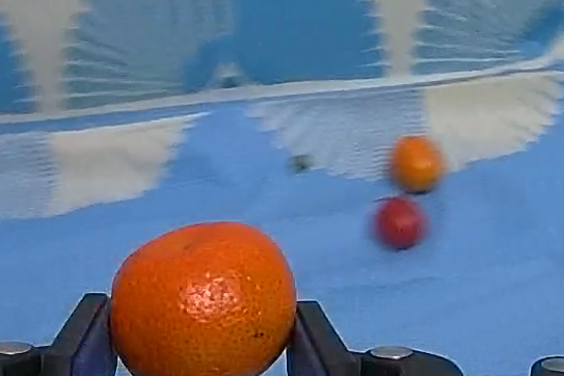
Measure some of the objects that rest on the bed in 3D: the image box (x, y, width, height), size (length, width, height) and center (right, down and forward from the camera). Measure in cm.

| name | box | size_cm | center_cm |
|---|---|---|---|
| red ball | [374, 196, 52, 54] | [2.9, 2.4, 1.6] | [7.4, 2.5, 49.2] |

